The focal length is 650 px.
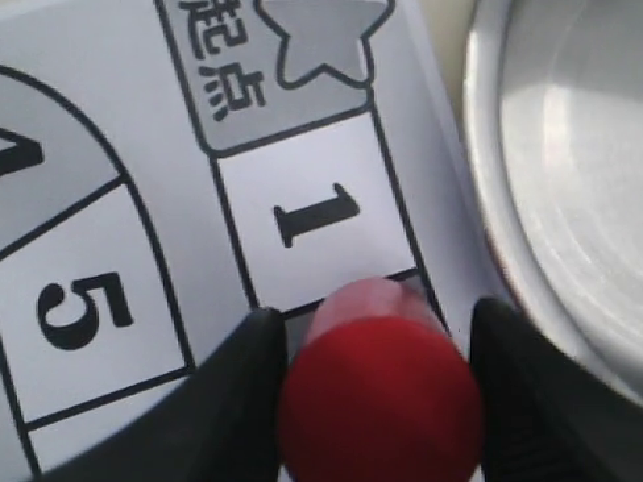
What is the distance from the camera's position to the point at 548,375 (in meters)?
0.087

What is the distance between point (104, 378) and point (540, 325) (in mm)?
112

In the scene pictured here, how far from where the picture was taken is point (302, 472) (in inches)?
4.15

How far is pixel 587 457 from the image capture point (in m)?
0.066

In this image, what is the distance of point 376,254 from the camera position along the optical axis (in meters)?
0.175

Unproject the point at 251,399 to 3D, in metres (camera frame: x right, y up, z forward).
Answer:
(-0.010, -0.022, 0.091)

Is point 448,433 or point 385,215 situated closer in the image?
point 448,433

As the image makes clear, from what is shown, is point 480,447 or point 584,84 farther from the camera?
point 584,84

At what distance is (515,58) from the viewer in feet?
0.553

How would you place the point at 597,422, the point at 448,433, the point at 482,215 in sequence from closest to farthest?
the point at 597,422 < the point at 448,433 < the point at 482,215

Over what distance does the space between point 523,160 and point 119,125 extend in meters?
0.109

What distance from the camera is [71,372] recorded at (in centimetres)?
17.6

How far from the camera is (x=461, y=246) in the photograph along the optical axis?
0.572ft

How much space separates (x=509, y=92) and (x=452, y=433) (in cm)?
10.0

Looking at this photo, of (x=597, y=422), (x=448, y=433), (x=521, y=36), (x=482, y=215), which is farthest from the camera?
(x=521, y=36)

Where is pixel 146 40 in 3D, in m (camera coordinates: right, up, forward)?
(-0.047, 0.054, 0.176)

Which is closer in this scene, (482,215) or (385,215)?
(482,215)

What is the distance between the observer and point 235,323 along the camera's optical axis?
17.6 cm

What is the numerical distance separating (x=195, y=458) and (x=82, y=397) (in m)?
0.118

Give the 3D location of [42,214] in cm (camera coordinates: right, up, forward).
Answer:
(-7.3, 0.7, 17.6)

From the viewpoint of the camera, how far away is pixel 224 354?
98 millimetres

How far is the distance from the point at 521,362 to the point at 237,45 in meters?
0.121

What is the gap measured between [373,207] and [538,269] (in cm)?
5.5
